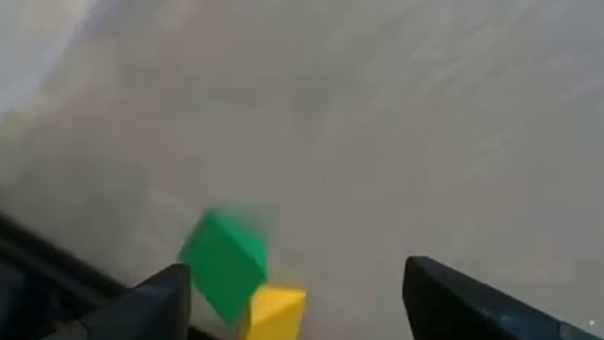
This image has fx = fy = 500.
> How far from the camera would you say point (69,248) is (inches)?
8.1
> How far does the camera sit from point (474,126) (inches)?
8.5
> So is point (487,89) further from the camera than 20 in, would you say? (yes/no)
no
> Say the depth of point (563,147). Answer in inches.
8.9
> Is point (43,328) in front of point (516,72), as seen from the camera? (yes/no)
yes
